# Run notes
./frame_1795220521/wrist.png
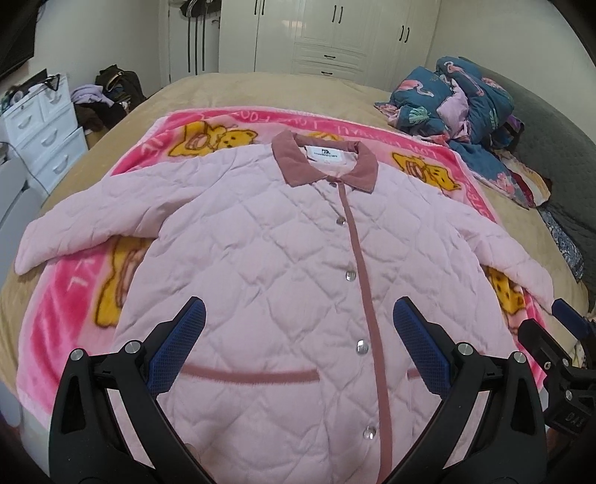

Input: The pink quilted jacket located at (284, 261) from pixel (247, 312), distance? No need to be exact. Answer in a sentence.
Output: The pink quilted jacket located at (284, 261) and pixel (247, 312) are 0.09 metres apart.
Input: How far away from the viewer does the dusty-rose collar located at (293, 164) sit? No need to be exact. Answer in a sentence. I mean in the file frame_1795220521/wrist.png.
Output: The estimated depth of the dusty-rose collar located at (293, 164) from the camera is 0.43 metres.
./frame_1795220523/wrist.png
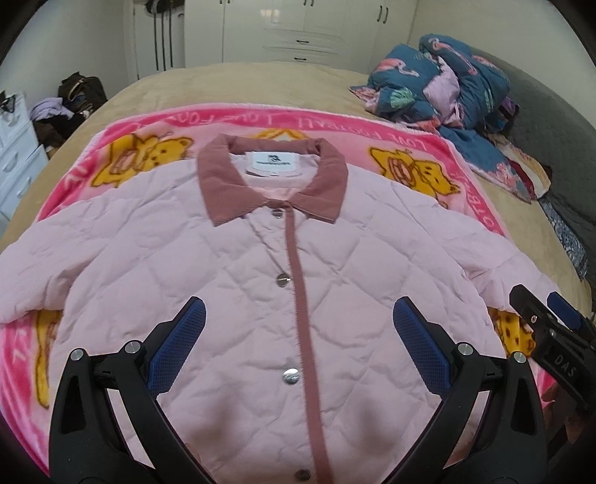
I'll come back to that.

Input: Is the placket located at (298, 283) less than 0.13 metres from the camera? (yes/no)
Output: no
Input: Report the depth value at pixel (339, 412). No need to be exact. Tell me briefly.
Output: Pixel (339, 412) is at a depth of 0.16 metres.
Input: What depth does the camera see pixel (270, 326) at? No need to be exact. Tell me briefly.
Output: In camera coordinates, pixel (270, 326) has a depth of 0.20 metres.
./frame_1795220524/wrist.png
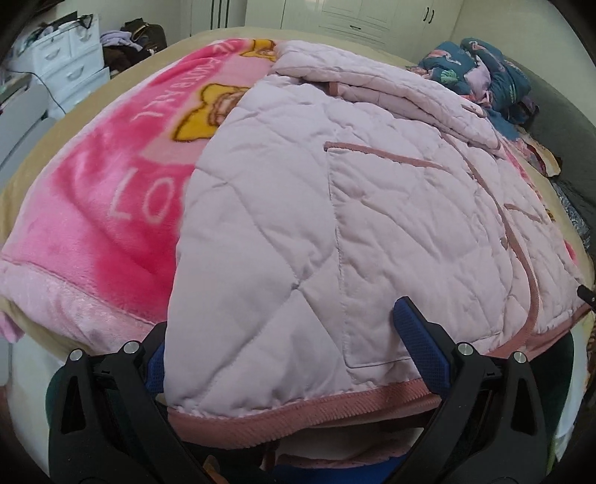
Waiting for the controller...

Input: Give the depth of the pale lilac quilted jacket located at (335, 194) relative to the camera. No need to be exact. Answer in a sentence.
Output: The depth of the pale lilac quilted jacket located at (335, 194) is 0.14 metres.
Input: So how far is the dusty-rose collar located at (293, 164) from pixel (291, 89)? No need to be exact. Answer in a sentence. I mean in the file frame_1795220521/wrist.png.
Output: The actual distance between the dusty-rose collar located at (293, 164) and pixel (291, 89) is close to 0.86 metres.
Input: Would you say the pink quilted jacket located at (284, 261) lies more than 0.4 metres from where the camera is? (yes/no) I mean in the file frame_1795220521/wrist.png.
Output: no
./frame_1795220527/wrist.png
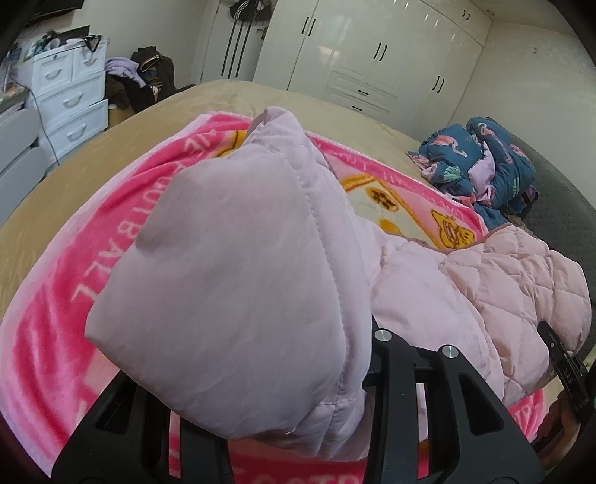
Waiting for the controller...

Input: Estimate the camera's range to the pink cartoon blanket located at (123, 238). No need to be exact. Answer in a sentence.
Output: Relative to the camera, the pink cartoon blanket located at (123, 238) sits at a depth of 0.24 metres.
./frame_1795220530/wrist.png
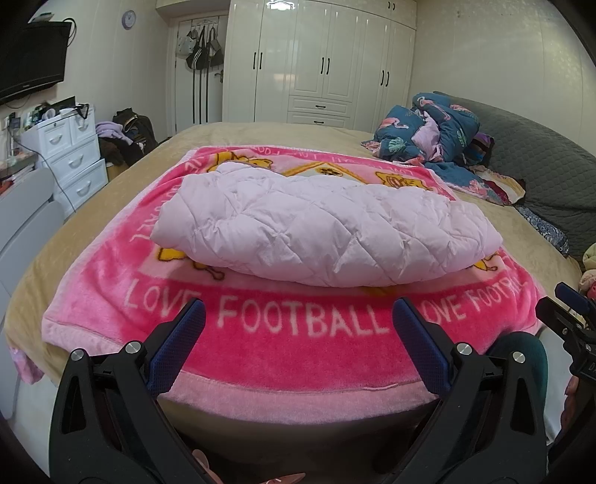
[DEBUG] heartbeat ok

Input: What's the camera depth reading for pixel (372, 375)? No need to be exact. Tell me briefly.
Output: Looking through the camera, pixel (372, 375) is about 0.23 metres away.
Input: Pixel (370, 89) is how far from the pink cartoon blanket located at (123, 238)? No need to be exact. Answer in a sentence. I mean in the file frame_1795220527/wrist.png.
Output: A string stretched from the pink cartoon blanket located at (123, 238) to pixel (370, 89) would measure 2.68 metres.
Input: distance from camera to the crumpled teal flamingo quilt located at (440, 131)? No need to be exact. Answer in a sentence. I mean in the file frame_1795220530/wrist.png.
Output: The distance from the camera to the crumpled teal flamingo quilt located at (440, 131) is 1.06 metres.
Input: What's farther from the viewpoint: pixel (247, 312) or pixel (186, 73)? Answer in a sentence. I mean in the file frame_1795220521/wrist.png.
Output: When pixel (247, 312) and pixel (186, 73) are compared by camera distance, the farther is pixel (186, 73).
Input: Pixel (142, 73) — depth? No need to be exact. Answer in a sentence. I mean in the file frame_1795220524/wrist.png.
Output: The estimated depth of pixel (142, 73) from the camera is 0.35 metres.
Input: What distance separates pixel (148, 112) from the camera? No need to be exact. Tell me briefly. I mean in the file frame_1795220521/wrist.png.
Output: The scene depth at pixel (148, 112) is 0.69 metres.
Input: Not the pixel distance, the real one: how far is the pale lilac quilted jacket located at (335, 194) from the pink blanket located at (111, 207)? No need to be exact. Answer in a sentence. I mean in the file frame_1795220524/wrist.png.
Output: The Euclidean distance from the pale lilac quilted jacket located at (335, 194) to the pink blanket located at (111, 207) measures 0.17 metres.
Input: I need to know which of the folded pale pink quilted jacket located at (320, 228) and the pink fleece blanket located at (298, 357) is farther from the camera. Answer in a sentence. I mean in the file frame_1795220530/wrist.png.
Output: Of the folded pale pink quilted jacket located at (320, 228) and the pink fleece blanket located at (298, 357), the more remote from the camera is the folded pale pink quilted jacket.
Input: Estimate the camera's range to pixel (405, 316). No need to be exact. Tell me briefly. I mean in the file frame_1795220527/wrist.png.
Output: Pixel (405, 316) is at a depth of 0.12 metres.
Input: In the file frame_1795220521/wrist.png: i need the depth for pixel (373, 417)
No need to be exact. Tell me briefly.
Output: Looking through the camera, pixel (373, 417) is about 0.17 metres away.
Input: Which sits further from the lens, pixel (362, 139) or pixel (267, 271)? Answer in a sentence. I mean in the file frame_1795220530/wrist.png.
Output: Out of pixel (267, 271) and pixel (362, 139), the one further from the camera is pixel (362, 139).
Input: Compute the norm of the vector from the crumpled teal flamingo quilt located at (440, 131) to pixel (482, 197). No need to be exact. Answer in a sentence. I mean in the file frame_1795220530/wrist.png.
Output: The direct distance between the crumpled teal flamingo quilt located at (440, 131) and pixel (482, 197) works out to 0.49 metres.
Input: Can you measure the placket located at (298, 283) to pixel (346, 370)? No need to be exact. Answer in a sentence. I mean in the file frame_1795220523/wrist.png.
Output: The Euclidean distance from the placket located at (298, 283) to pixel (346, 370) measures 0.10 metres.
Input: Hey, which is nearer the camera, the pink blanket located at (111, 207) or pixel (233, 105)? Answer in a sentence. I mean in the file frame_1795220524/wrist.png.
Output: Of the two, the pink blanket located at (111, 207) and pixel (233, 105), the one nearest the camera is the pink blanket located at (111, 207).
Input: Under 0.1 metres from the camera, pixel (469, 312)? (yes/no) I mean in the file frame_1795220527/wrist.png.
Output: no
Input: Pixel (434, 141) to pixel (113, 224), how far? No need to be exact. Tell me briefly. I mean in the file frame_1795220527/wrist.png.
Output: Pixel (434, 141) and pixel (113, 224) are 1.34 metres apart.
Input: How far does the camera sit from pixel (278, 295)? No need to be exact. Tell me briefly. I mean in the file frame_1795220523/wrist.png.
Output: In camera coordinates, pixel (278, 295) has a depth of 0.23 metres.
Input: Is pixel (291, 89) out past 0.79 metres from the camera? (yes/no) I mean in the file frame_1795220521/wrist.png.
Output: yes
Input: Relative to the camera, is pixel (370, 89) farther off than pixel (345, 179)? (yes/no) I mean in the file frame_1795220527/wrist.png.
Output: yes
